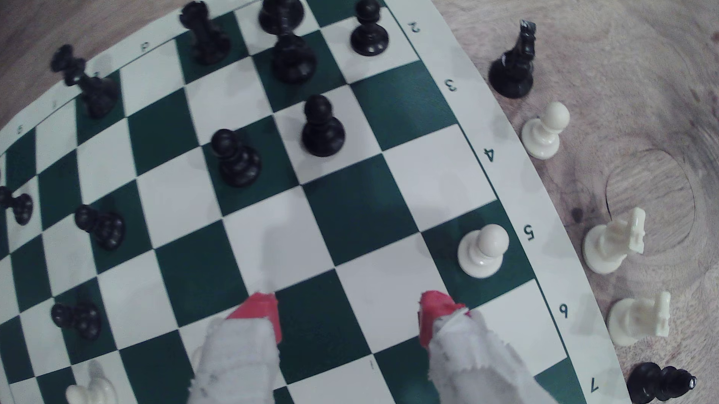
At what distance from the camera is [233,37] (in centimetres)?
22.2

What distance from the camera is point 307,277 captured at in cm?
18.5

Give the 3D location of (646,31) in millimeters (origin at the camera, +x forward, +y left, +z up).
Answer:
(221, -179, 110)

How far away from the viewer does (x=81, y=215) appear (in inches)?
6.58

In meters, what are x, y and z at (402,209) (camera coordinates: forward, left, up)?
(0.192, -0.018, -0.003)

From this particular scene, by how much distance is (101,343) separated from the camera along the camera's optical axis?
0.581 feet

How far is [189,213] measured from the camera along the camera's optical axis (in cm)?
19.5

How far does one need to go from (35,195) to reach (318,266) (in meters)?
0.176

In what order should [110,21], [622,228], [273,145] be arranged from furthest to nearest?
[110,21] > [273,145] > [622,228]

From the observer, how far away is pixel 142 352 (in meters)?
0.176

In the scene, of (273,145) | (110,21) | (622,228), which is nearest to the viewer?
(622,228)

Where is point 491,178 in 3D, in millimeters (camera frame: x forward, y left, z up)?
(194, -56, 10)

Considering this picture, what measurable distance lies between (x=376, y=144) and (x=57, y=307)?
16.4cm

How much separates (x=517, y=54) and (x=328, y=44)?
9.0 cm

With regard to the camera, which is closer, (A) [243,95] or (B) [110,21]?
(A) [243,95]

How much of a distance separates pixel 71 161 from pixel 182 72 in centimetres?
8.1

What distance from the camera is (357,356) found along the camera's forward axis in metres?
0.174

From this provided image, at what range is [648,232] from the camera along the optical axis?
18.6 cm

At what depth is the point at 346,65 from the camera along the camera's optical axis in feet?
0.699

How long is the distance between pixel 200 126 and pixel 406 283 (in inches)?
4.67

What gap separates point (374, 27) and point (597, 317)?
166mm
